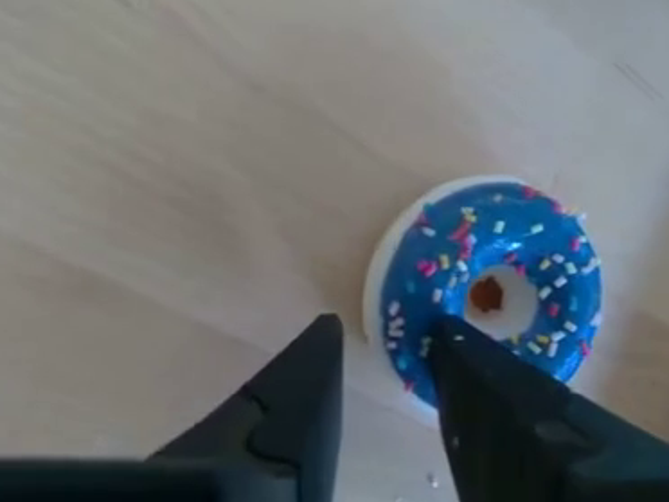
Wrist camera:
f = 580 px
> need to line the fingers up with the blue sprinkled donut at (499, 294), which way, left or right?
Right
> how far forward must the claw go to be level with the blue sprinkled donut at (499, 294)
1.3 cm
